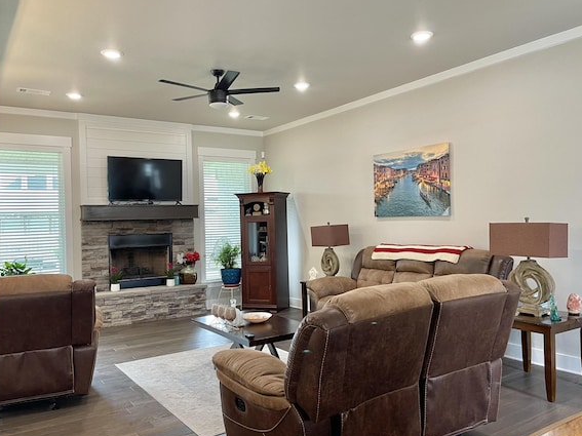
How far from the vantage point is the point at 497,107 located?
4627 millimetres

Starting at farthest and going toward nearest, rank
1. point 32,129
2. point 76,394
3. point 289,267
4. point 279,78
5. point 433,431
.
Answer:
point 289,267 > point 32,129 > point 279,78 > point 76,394 > point 433,431

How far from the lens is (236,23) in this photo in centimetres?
379

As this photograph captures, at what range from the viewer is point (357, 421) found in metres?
2.20

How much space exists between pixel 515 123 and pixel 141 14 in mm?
3377

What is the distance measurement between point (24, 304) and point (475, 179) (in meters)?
4.08

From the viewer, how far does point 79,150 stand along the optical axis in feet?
22.1

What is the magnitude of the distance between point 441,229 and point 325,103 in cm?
234

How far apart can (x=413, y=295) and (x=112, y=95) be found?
15.9ft

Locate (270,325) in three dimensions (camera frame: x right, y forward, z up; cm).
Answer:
(-17, 413, -92)

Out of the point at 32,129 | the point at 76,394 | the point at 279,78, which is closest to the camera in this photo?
the point at 76,394

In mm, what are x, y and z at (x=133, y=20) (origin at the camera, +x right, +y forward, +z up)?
(-1184, 3684, 1495)

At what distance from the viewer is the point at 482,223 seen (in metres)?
4.76

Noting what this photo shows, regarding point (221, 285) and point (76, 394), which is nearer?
point (76, 394)

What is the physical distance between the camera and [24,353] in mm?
3374

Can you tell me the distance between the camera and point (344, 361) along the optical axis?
205 cm

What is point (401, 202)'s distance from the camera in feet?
18.3

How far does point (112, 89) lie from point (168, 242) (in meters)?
2.59

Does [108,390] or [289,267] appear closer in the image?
[108,390]

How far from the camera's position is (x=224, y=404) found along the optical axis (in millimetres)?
2580

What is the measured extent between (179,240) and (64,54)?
3604mm

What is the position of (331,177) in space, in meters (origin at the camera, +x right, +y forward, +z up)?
(0.57, 6.81, 0.57)

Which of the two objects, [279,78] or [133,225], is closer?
[279,78]
